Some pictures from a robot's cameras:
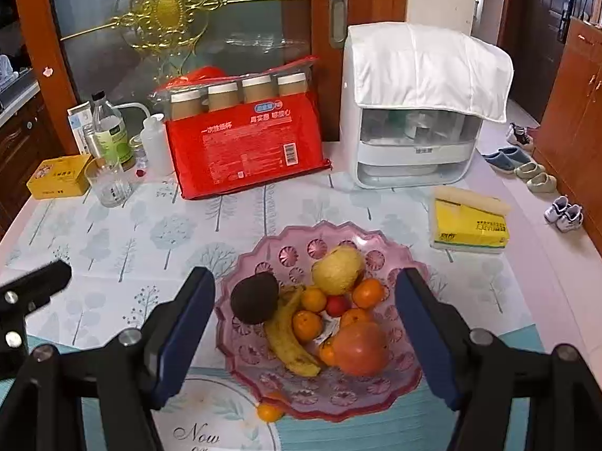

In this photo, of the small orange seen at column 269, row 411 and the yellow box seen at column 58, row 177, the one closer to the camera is the small orange.
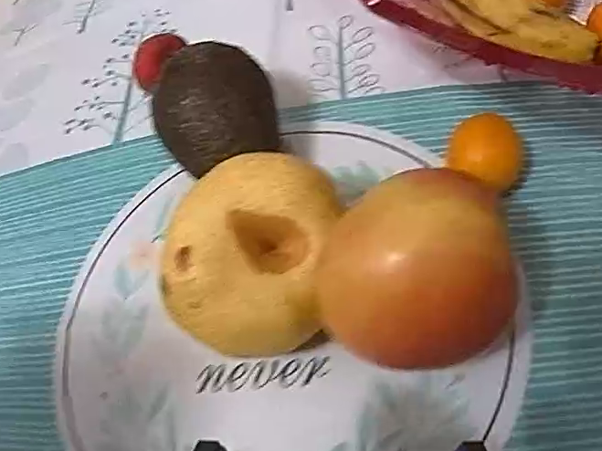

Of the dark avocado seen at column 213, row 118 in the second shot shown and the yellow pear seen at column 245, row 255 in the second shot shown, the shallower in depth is the yellow pear.
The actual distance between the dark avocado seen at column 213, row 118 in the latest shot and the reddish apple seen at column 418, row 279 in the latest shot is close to 12.0 cm.
